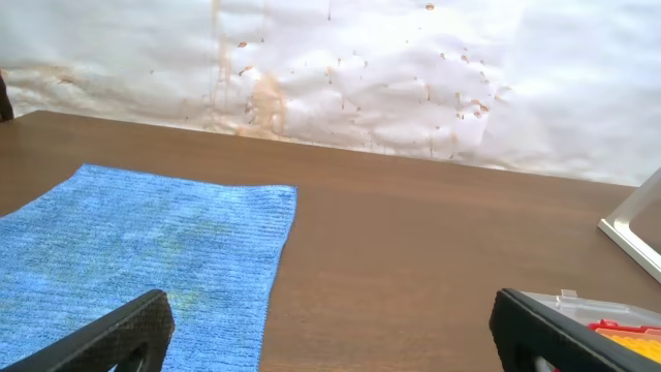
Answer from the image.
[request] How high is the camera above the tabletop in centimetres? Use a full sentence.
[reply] The camera is 25.1 centimetres above the tabletop.
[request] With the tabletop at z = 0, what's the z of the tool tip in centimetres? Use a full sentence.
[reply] The fingertips are 17.2 centimetres off the tabletop.
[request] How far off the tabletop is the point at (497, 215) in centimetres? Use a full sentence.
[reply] Measured up from the tabletop, the point at (497, 215) is at 0.0 centimetres.
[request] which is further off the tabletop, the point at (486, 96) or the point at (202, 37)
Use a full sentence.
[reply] The one that's higher is the point at (202, 37).
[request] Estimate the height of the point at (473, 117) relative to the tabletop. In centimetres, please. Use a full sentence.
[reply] Relative to the tabletop, the height of the point at (473, 117) is 8.7 centimetres.
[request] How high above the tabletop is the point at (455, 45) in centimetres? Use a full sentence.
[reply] Measured up from the tabletop, the point at (455, 45) is at 19.8 centimetres.
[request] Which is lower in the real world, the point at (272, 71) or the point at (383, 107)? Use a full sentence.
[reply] Of the point at (272, 71) and the point at (383, 107), the point at (383, 107) is lower.
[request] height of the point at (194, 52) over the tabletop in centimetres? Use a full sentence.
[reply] Relative to the tabletop, the height of the point at (194, 52) is 13.5 centimetres.
